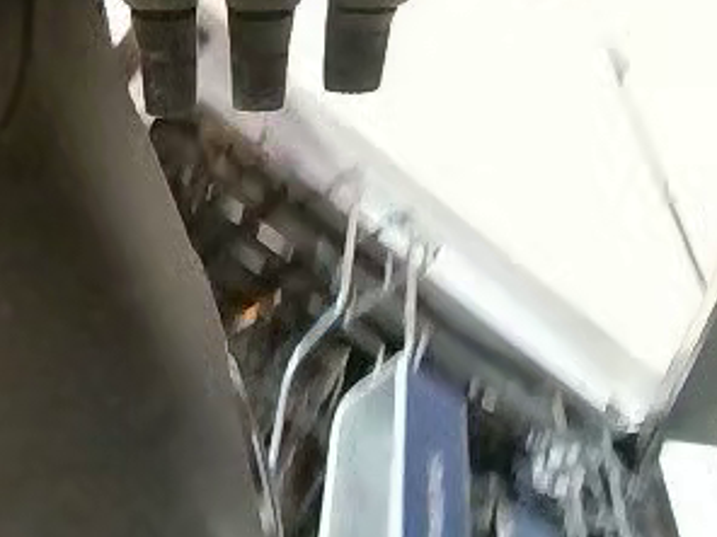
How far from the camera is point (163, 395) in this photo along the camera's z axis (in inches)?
2.66

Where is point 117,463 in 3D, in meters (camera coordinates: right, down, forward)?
(-0.022, 0.018, 0.066)

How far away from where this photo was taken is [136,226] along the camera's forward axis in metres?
0.061

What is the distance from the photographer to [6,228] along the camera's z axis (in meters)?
0.049

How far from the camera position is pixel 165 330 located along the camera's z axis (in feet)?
0.216

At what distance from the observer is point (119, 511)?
7.0cm

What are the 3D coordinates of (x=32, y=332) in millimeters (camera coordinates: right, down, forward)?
(-26, 5, 54)

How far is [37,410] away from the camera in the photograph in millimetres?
58

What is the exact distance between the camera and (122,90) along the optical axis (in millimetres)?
60

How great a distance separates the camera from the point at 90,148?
0.054 meters

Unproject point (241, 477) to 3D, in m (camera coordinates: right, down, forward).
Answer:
(-0.014, 0.024, 0.084)

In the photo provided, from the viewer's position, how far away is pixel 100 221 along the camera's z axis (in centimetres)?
5.6
